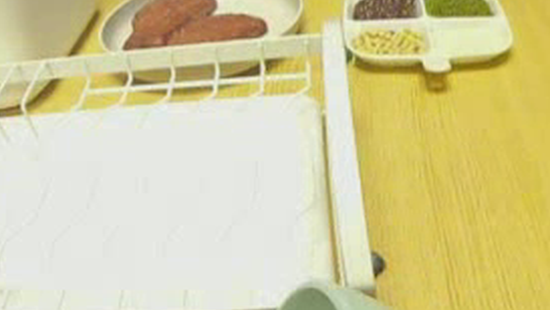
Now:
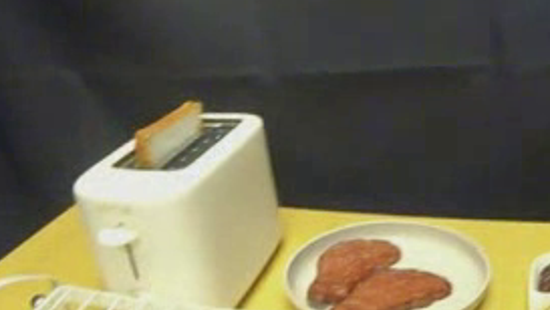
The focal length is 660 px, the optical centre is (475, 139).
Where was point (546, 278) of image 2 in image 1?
[361, 10]
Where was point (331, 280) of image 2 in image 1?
[146, 34]
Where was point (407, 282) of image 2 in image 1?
[222, 26]
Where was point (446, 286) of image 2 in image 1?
[261, 26]
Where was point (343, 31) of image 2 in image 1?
out of view
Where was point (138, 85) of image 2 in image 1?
out of view
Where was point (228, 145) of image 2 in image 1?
out of view
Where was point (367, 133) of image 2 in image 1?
out of view
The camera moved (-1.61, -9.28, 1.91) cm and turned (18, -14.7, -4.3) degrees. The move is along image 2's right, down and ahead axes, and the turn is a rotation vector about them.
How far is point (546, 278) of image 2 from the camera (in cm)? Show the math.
Same point in image 1: (361, 10)
Lens distortion: too large to triangulate
Estimated depth ≈ 62.2 cm
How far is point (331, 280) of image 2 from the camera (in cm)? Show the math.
Same point in image 1: (146, 34)
Lens distortion: too large to triangulate
Estimated depth ≈ 58.9 cm
